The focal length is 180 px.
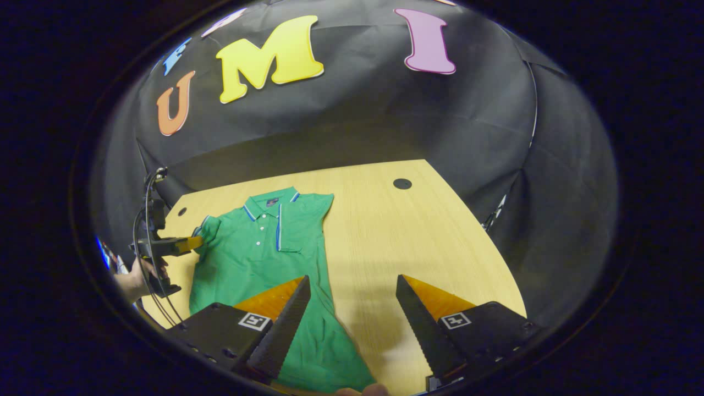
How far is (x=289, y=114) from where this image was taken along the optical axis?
405 mm

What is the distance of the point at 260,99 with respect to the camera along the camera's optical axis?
361mm

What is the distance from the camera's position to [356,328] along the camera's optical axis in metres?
0.200

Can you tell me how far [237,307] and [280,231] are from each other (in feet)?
0.982

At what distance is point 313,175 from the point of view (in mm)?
565

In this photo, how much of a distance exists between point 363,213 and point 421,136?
0.343 meters

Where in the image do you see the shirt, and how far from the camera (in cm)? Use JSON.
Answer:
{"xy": [258, 247], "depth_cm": 33.0}

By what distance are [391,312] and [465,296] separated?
0.434 ft

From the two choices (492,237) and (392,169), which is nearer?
(392,169)

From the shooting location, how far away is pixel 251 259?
11.88 inches

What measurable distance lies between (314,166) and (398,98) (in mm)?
363

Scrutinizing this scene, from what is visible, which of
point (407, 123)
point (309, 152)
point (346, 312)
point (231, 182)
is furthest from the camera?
point (231, 182)

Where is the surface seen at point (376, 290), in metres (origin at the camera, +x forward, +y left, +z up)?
(0.254, -0.039, -0.163)

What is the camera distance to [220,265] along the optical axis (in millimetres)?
276

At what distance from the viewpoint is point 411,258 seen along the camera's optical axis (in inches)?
11.62

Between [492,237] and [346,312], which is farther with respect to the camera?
[492,237]

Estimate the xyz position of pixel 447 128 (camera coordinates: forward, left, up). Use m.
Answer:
(0.457, -0.302, 0.269)

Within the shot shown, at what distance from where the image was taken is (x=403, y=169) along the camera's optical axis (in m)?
0.548
